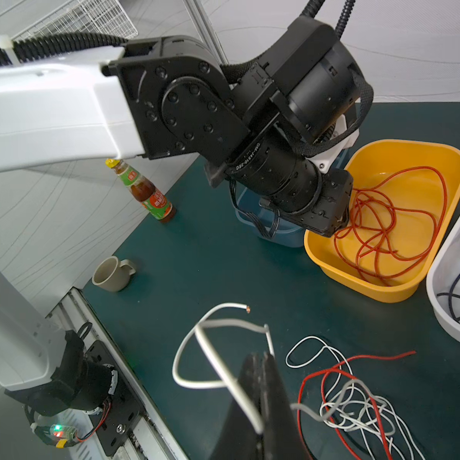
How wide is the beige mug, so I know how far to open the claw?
7.8 cm

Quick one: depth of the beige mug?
55.1 cm

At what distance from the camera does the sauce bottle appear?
59.7 cm

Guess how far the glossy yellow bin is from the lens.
44.0 cm

